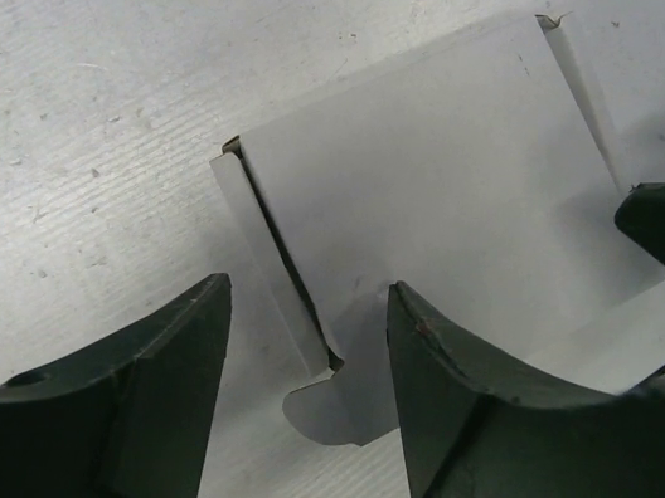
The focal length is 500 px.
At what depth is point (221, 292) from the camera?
0.14 m

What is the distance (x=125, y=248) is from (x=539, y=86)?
0.509 feet

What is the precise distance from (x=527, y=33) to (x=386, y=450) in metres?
0.17

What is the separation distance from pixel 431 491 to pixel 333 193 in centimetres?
9.2

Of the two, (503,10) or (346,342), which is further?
(503,10)

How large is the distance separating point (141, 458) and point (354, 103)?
119mm

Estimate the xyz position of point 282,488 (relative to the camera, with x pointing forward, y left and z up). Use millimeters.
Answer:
(195, 19, -94)

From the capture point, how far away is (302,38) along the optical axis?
18.0cm

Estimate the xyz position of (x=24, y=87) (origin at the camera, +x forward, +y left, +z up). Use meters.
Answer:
(0.162, 0.104, 0.055)

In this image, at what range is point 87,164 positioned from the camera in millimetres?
169

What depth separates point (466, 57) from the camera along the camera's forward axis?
6.52 inches

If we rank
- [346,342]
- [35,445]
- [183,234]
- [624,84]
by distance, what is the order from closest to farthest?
[35,445] → [346,342] → [183,234] → [624,84]

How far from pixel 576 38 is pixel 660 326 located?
0.13 m

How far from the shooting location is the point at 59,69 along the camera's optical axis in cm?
16.4

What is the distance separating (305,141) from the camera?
6.17 inches

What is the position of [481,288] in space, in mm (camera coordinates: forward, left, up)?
(164, -49, -13)

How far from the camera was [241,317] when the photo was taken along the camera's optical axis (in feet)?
0.61

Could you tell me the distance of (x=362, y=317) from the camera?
15.7 cm

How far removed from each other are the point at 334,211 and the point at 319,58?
2.56 inches

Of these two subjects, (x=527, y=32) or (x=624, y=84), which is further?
(x=624, y=84)

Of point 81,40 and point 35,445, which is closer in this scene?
point 35,445

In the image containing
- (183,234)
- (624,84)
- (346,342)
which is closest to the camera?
(346,342)

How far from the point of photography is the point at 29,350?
170 millimetres
